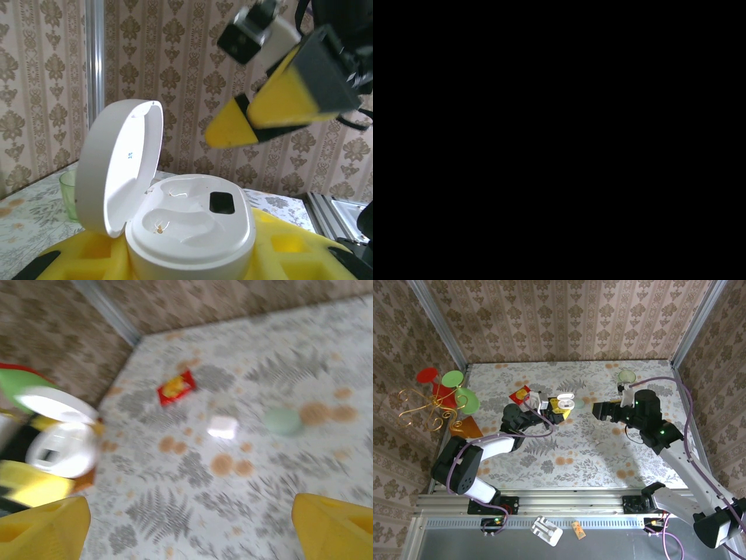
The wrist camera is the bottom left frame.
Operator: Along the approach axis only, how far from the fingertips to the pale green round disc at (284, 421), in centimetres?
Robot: 25.7 cm from the fingertips.
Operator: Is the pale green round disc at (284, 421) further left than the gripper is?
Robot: no
